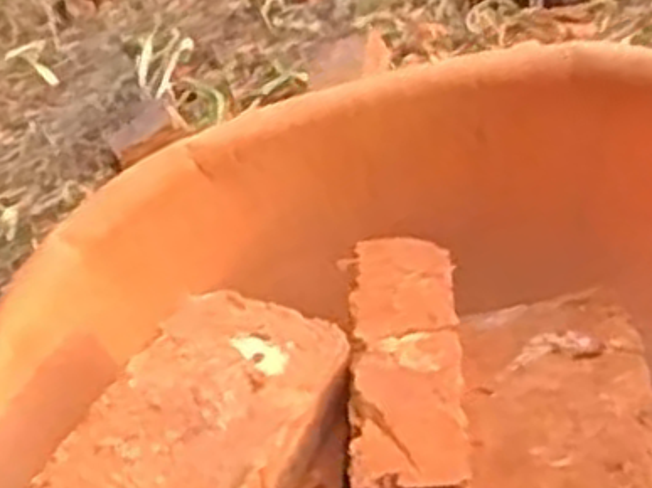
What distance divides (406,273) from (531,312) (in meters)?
0.070

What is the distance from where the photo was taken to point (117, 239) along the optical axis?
52.0 centimetres

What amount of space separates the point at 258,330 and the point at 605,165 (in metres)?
0.200

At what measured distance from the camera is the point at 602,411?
47.6cm

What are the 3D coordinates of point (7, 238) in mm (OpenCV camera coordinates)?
(-210, -4, 766)

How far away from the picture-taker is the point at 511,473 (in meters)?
0.462

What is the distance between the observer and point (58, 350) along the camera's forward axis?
50.2 cm

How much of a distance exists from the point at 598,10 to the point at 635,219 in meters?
0.279

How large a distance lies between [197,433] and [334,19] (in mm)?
470

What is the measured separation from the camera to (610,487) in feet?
1.439

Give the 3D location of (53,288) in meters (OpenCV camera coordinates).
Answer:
(-0.117, 0.019, 0.496)

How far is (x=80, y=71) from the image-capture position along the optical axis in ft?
2.936

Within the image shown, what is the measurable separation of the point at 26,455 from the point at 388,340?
15.8 cm

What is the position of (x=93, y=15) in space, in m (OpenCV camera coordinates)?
(-0.187, -0.182, 0.946)

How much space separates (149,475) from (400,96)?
0.216 meters

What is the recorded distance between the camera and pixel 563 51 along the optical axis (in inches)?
21.09

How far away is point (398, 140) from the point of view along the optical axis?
21.91 inches

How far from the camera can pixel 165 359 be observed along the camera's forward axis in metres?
0.469
